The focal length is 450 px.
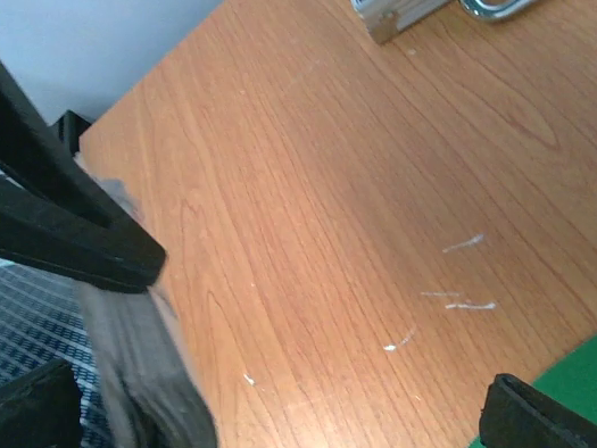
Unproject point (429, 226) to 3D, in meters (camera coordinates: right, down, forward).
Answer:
(0.064, 0.002, 0.223)

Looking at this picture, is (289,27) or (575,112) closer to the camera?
(575,112)

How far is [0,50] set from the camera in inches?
17.97

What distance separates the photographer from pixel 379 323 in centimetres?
21.8

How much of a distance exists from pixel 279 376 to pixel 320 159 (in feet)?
0.432

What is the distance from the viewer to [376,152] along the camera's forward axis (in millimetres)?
258

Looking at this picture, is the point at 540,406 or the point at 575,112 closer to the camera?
the point at 540,406

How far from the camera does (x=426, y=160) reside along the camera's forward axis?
23.9 centimetres

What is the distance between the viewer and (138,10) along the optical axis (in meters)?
0.471

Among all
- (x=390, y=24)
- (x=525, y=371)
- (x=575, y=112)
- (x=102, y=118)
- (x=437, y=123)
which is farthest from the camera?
(x=102, y=118)

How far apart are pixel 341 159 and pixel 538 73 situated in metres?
0.109

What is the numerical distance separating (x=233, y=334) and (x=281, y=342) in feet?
0.115

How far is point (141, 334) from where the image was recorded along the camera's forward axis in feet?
0.275

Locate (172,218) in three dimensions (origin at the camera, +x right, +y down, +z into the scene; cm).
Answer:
(-9.7, -0.4, 33.7)

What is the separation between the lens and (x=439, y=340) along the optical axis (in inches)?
7.84

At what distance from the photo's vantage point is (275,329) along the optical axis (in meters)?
0.248

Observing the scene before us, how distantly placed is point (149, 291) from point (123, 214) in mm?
21

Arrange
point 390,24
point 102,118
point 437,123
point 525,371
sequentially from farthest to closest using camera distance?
point 102,118
point 390,24
point 437,123
point 525,371

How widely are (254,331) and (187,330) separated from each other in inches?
2.16

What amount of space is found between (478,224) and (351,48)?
15.8 cm

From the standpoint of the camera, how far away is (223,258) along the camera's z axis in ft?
0.956

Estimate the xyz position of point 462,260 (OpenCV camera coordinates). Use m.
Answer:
(0.075, 0.017, 0.208)
